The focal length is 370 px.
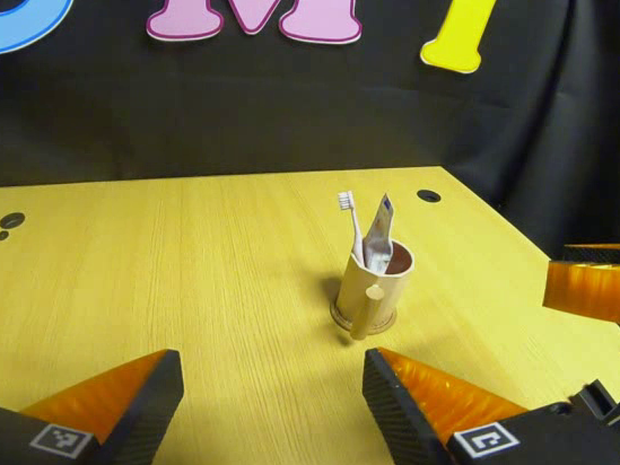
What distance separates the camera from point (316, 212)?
65.9 centimetres

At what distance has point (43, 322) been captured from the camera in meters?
0.355

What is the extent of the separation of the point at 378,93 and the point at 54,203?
67.1cm

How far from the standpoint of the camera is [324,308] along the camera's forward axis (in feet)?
1.557

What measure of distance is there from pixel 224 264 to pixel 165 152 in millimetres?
281

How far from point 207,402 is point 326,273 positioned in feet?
0.894

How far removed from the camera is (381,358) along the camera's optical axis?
0.473 feet

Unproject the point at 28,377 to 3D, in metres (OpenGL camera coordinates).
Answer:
(-0.309, -0.201, -0.287)

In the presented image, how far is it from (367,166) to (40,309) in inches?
27.74

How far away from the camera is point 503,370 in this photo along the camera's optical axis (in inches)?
15.90

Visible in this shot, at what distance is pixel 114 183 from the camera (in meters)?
0.641

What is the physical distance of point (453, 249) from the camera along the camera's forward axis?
61.5 cm

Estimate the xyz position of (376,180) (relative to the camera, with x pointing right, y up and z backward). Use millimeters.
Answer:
(151, 131, -792)

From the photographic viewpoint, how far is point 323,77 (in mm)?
584

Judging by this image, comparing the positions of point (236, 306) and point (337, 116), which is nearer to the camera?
point (236, 306)

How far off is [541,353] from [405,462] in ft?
1.556

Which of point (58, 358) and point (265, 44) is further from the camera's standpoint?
point (265, 44)

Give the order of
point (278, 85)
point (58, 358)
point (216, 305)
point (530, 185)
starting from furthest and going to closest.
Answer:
point (530, 185), point (278, 85), point (216, 305), point (58, 358)

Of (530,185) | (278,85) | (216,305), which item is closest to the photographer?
(216,305)

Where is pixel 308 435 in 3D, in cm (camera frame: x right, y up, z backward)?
(0.5, -23.9, -32.0)

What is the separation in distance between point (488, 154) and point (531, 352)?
63.9 centimetres

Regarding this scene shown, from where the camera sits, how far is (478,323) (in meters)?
0.474
